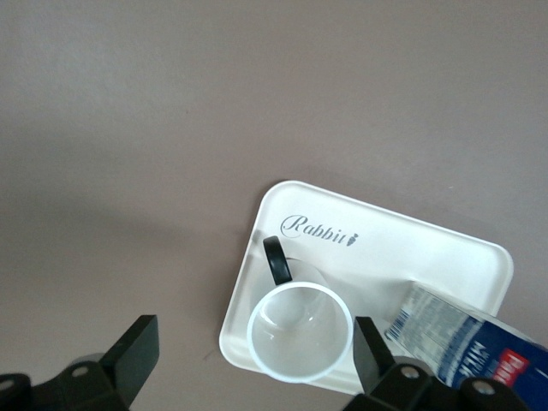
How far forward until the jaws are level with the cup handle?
144 millimeters
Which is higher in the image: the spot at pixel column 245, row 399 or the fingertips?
The fingertips
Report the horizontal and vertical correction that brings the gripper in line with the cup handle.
Right: 6 millimeters, up: 14 millimeters
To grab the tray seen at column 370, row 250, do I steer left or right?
Right
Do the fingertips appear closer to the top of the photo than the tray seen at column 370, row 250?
No
